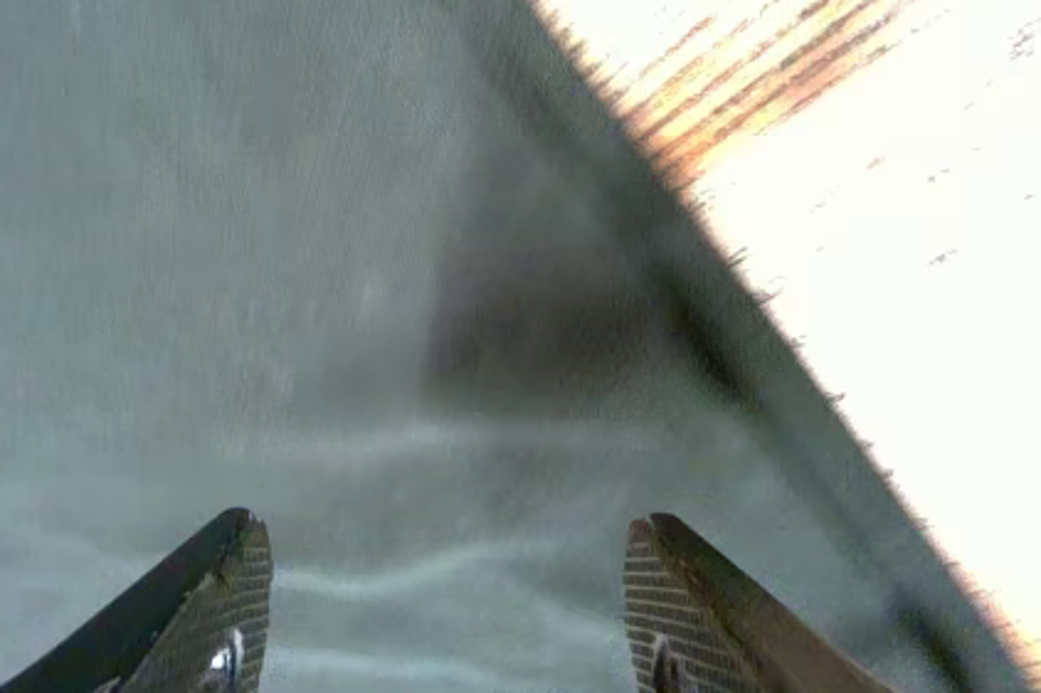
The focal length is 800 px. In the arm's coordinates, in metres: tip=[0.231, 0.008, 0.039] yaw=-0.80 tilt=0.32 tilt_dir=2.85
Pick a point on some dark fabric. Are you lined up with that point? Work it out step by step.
Dark fabric: pixel (173, 225)
Spot straight below the gripper: (526, 317)
Offset right in the image ≈ -0.067 m
Offset up in the image ≈ 0.005 m
Image right, in the arm's axes = (cos(yaw), sin(yaw)) = (cos(-0.80), sin(-0.80)) = (0.697, -0.717)
Image up, in the arm's axes = (-sin(yaw), cos(yaw)) = (0.717, 0.697)
Move = offset right × image right + offset up × image up = -0.067 × (0.697, -0.717) + 0.005 × (0.717, 0.697) = (-0.043, 0.052) m
New position = tip + move = (0.231, 0.008) + (-0.043, 0.052) = (0.188, 0.060) m
Length of the move = √((-0.043)² + 0.052²) = 0.067 m
Lined up (within 0.02 m)? 0.067 ≥ 0.02, so no
